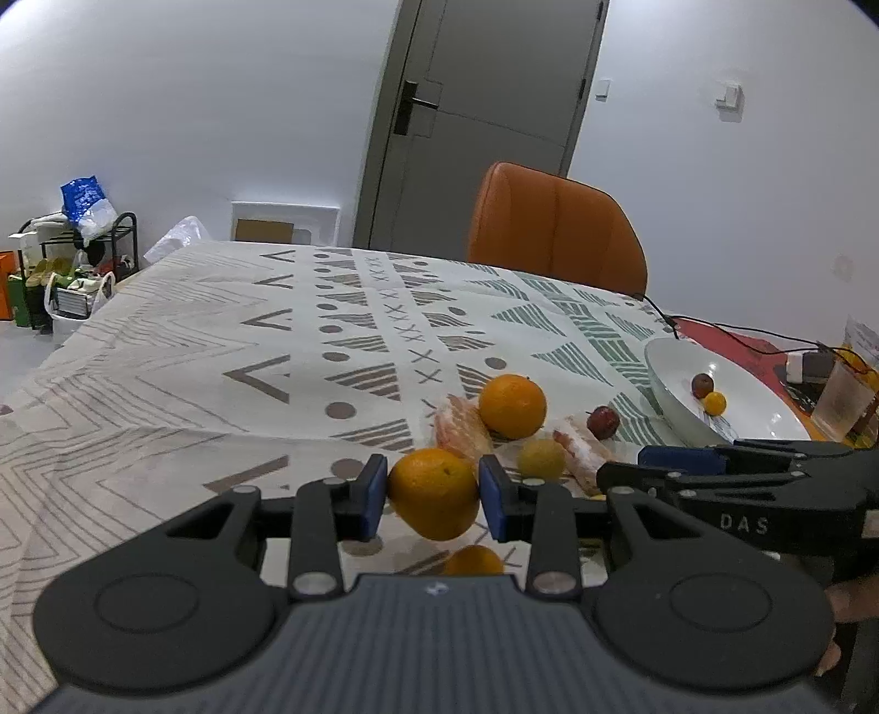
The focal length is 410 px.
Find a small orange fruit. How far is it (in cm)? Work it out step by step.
Pixel: (511, 400)
Edges: (482, 389), (542, 422)
Apparent size = √((542 − 482)² + (422 − 389)²) = 68 px
True size ≈ 4.2 cm
Distance from the camera = focal length × true size ÷ apparent size = 410 × 4.2 ÷ 68 = 25.3 cm
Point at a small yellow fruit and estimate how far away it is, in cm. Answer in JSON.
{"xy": [541, 457], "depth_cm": 21.4}
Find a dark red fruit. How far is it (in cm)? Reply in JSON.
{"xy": [602, 422], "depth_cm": 26.0}
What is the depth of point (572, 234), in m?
0.838
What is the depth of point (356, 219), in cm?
158.3
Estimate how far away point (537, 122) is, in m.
1.493
